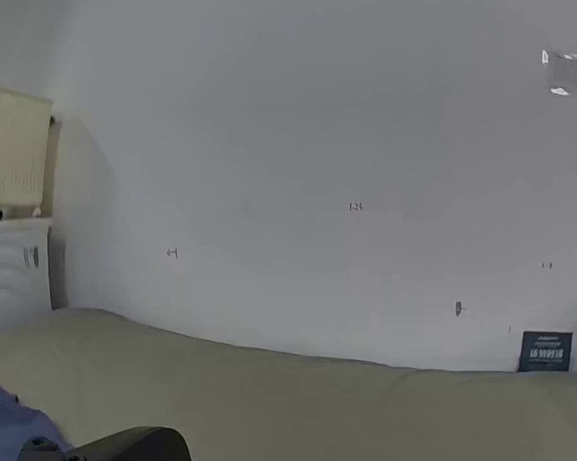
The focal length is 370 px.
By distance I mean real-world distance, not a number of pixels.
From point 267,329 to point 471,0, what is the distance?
1281 mm

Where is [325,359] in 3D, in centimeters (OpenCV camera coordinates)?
(9.8, 38.1, 105.4)

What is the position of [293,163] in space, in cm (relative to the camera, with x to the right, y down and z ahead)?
(1.1, -20.7, 114.2)

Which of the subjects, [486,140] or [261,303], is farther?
[261,303]

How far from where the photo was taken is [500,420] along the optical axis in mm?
630

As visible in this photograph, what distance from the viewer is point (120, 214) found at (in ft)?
4.49

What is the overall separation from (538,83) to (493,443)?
1.04 m

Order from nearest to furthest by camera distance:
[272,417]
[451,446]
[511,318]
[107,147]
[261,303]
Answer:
[451,446] → [272,417] → [511,318] → [261,303] → [107,147]

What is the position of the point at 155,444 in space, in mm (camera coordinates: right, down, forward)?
(-37, 51, 80)

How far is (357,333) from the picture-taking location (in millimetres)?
1088

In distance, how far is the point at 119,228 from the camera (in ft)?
4.50

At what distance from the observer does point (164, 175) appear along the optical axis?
1295 mm

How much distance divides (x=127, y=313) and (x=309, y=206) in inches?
33.00

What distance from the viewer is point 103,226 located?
1.40 metres

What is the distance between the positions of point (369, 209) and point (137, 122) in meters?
0.94

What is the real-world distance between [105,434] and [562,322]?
4.071 feet

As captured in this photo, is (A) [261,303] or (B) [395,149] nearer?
(B) [395,149]

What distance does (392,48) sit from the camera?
104.2cm

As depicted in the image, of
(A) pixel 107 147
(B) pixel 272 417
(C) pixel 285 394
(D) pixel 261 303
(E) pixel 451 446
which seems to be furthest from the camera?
(A) pixel 107 147

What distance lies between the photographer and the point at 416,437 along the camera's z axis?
614 mm

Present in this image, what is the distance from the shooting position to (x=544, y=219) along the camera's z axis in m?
0.91

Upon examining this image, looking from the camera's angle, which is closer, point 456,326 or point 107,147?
point 456,326

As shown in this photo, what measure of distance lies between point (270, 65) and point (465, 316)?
1.02 meters
